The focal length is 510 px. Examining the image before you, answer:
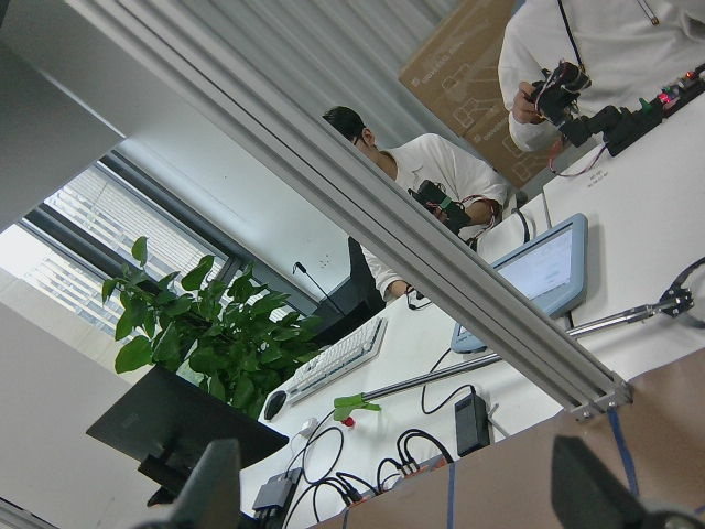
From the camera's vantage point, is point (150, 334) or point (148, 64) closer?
point (148, 64)

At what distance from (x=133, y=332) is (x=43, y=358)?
618mm

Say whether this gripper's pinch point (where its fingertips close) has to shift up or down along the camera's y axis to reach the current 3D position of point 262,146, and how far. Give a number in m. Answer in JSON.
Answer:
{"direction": "up", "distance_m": 0.161}

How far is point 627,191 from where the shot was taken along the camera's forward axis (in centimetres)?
92.3

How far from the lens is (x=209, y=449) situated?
137 mm

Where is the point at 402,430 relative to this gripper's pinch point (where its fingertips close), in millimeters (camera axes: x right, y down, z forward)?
(82, 269, 850)

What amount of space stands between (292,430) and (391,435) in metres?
0.493

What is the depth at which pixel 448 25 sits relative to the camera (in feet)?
8.651

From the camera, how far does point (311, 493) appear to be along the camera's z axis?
1.112m

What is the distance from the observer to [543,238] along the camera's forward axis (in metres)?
0.975

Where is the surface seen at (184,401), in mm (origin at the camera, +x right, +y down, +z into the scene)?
(-341, 275, 1027)

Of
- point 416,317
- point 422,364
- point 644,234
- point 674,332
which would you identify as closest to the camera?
point 674,332

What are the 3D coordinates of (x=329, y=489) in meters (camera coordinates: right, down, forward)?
(-0.051, 0.460, 1.047)

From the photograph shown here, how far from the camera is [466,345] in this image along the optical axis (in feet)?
3.162

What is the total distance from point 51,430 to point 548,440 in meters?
2.357

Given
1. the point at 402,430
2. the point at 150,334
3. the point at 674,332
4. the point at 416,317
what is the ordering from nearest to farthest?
the point at 674,332 → the point at 402,430 → the point at 416,317 → the point at 150,334

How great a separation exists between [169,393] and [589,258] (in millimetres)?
833

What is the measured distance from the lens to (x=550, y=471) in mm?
579

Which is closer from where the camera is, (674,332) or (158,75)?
(158,75)

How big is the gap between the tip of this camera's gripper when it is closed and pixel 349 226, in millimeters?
336

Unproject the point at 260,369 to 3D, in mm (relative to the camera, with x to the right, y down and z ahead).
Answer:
(-551, 615, 2996)

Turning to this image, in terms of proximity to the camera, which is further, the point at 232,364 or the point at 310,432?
the point at 232,364

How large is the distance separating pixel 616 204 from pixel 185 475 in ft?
3.534

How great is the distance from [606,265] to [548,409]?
0.267 metres

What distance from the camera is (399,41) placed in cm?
313.6

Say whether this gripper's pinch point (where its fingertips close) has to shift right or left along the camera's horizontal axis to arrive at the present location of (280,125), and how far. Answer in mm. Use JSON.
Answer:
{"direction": "left", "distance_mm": 75}

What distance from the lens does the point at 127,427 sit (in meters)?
1.158
